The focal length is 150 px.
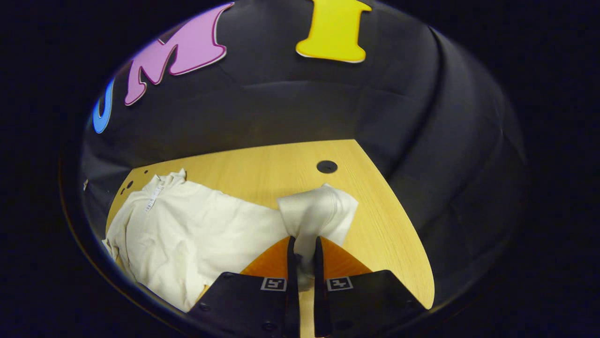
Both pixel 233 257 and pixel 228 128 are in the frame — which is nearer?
pixel 233 257

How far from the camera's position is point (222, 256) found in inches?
8.06

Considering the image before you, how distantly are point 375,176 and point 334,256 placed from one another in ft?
0.993

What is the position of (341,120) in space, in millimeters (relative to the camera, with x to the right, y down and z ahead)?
(122, -182, 428)

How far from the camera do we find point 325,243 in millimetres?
119

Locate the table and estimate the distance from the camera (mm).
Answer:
(389, 244), 205 mm

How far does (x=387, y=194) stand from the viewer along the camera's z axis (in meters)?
0.296

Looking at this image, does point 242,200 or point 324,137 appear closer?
point 242,200

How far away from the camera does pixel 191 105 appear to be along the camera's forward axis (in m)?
0.293

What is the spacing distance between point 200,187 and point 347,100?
0.478 m

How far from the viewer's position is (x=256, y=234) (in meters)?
0.243

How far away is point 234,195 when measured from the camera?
1.056 ft

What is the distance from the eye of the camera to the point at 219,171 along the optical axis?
391 millimetres

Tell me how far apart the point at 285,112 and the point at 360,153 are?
0.839 feet

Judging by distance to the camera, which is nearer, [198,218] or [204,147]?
[198,218]

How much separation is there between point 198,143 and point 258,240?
408mm

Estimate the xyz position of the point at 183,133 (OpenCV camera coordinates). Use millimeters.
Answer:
(-382, -145, 362)

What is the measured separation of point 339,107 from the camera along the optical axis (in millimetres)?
386
